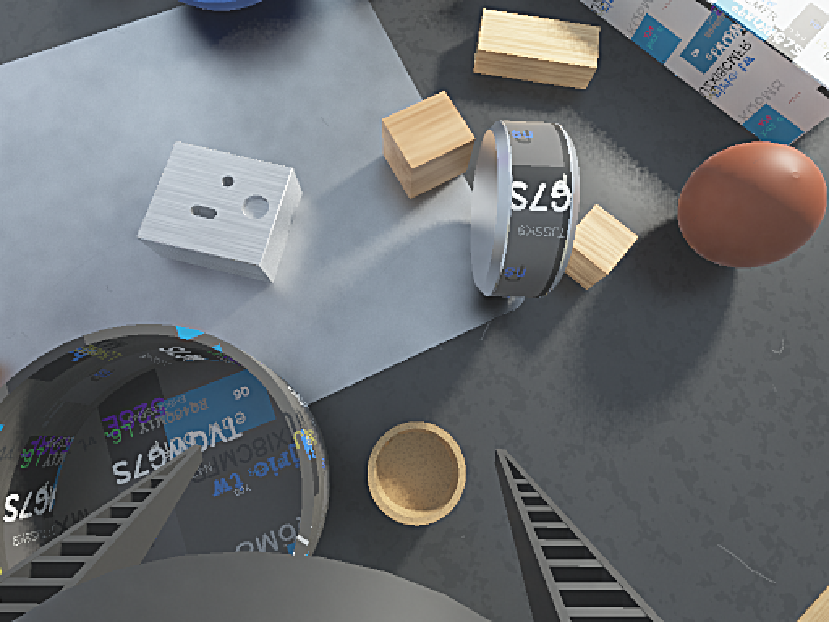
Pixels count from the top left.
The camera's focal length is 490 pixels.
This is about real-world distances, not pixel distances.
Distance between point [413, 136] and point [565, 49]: 12.3 centimeters
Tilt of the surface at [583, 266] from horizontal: 89 degrees
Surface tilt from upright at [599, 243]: 90 degrees
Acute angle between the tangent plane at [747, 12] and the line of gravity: 90 degrees
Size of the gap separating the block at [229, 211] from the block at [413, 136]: 5.5 centimeters
